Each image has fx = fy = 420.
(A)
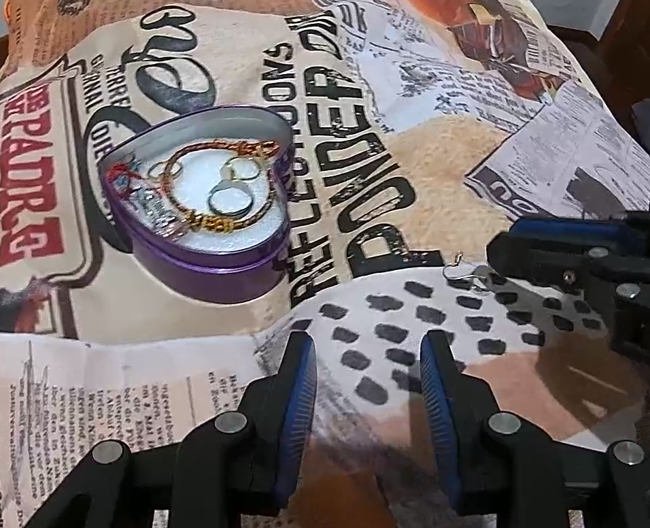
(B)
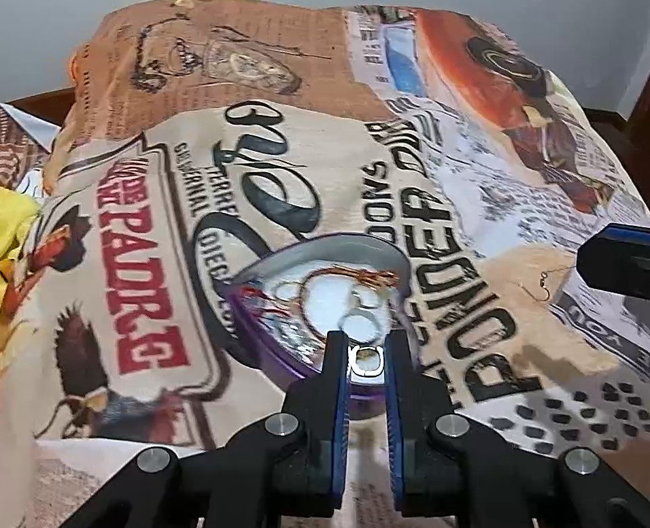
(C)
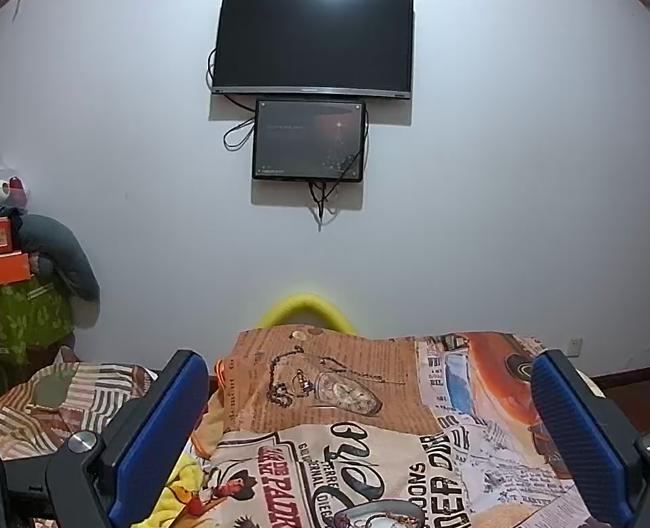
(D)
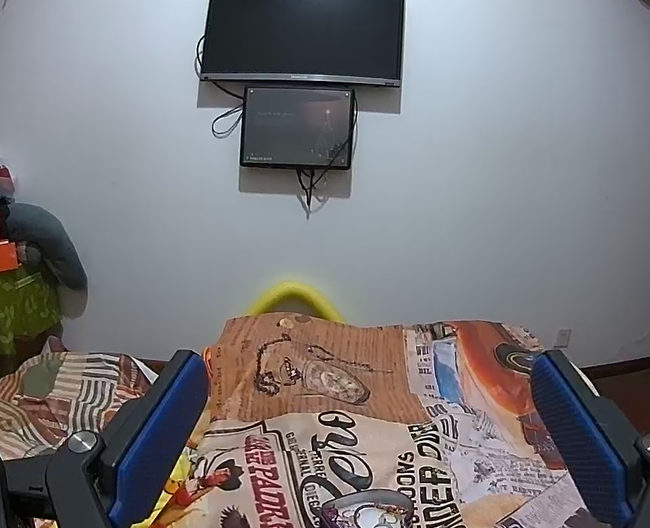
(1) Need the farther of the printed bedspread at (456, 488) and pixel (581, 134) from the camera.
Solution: Pixel (581, 134).
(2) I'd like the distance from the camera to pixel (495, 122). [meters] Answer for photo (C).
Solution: 1.499 meters.
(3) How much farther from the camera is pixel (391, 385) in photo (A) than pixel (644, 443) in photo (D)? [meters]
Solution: 0.062 meters.
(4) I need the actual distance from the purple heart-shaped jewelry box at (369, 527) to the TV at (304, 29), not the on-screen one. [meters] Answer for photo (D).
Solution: 1.492 meters.
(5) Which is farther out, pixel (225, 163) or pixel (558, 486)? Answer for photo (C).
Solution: Pixel (225, 163).
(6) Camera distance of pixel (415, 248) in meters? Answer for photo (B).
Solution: 0.295 meters.
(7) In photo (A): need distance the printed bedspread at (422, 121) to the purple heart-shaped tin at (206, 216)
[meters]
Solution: 0.147 meters.
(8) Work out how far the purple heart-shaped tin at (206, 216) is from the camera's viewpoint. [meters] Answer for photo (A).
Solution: 0.180 meters.
